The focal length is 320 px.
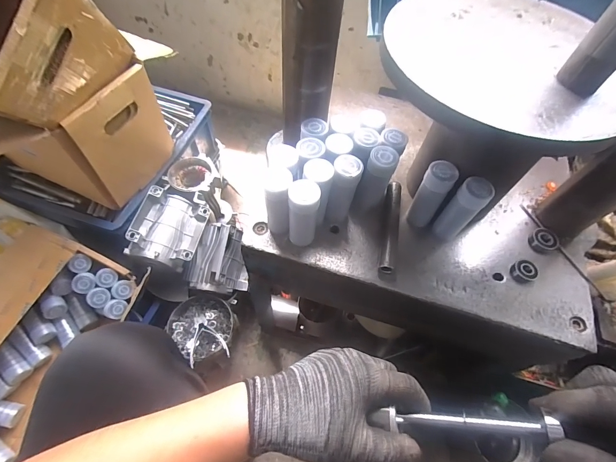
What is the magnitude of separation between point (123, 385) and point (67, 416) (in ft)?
0.169

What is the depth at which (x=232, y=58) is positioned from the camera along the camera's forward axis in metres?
1.048

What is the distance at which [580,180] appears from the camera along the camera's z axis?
16.10 inches

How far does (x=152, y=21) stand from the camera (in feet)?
3.310

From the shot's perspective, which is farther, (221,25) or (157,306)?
(221,25)

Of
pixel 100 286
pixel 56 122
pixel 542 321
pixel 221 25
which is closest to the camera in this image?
pixel 542 321

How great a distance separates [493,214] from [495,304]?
0.473ft

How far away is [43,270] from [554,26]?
0.800 m

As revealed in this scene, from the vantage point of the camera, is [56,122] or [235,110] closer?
[56,122]

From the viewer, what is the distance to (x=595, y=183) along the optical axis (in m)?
0.398

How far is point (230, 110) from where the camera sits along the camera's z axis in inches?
46.44

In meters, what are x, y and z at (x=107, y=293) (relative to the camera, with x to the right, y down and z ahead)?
(-0.369, 0.115, 0.586)

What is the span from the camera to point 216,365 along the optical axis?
72.2 centimetres

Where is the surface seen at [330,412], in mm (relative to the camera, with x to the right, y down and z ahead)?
(18, 143, 251)

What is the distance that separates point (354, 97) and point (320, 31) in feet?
0.853

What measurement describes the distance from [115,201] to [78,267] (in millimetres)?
134

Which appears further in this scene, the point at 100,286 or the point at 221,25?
the point at 221,25

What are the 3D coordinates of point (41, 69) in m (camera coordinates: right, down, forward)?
(-0.327, -0.198, 0.392)

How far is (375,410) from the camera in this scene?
0.272 m

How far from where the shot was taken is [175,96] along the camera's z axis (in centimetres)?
77.2

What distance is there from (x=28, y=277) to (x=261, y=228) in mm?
416

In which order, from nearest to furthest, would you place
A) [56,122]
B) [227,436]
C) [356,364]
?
1. [227,436]
2. [356,364]
3. [56,122]

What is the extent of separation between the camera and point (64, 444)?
252mm
